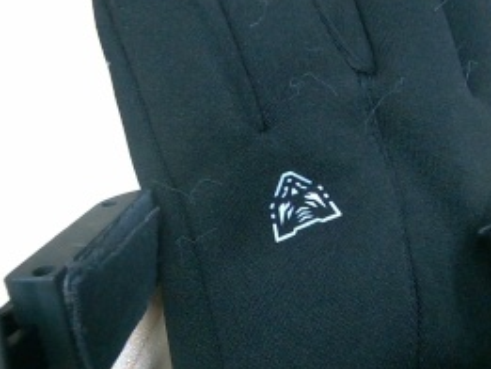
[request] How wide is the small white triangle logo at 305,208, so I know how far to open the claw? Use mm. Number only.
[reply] 14
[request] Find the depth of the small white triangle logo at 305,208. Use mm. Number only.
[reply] 98
